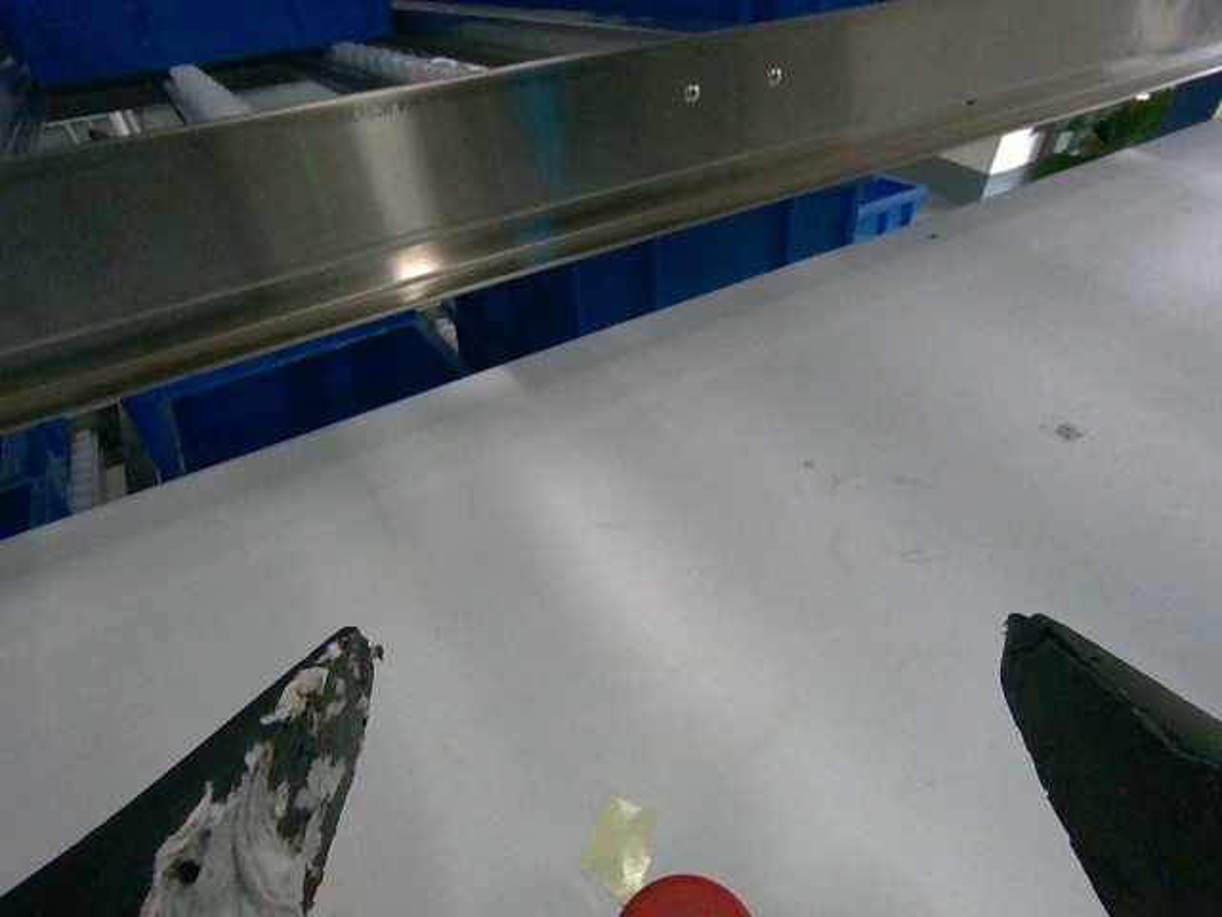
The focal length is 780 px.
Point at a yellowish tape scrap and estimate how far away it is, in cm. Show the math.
Position in the image: (617, 849)
Edges: (591, 837), (649, 860)
Apparent size = √((649 − 591)² + (860 − 837)²) = 62 px
Actual size ≈ 2.2 cm
Distance = focal length × actual size / apparent size = 780 × 2.2 / 62 = 27.7 cm
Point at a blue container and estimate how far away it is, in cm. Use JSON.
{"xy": [35, 37], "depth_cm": 64.6}
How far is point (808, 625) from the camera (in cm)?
34.2
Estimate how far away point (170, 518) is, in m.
0.387
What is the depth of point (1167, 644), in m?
0.334
